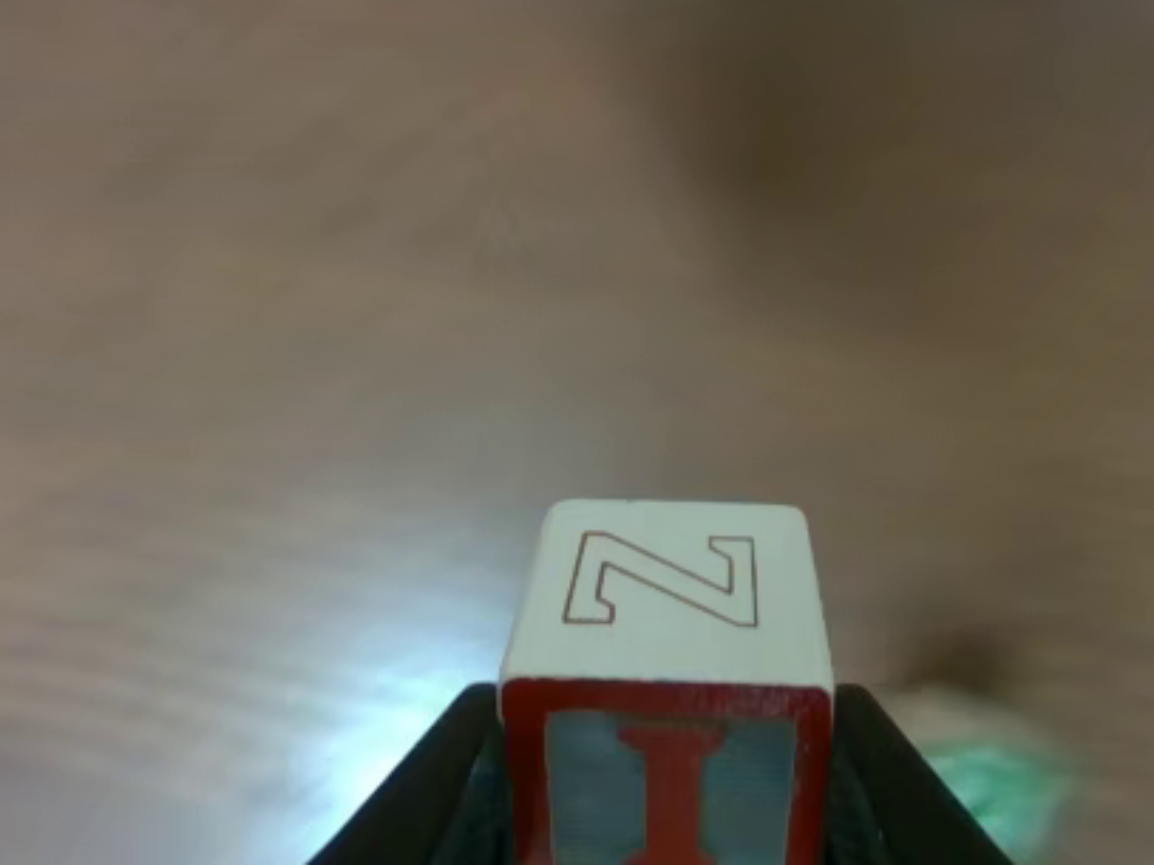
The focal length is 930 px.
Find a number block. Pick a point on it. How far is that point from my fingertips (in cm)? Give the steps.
Where the fingertips would meet: at (647, 732), depth ≈ 9.5 cm
Number block: at (664, 687), depth ≈ 8.0 cm
Ahead = object depth - fingertip depth = 8.0 - 9.5 = -1.5 cm
Right of the fingertips ≈ 0.2 cm
Down from the fingertips ≈ -0.9 cm
Distance = √(ahead² + right² + down²) = √((-1.5)² + 0.2² + (-0.9)²) = 1.8 cm
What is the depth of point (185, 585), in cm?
23.4
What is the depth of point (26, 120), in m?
0.227
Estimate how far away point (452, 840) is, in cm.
6.9
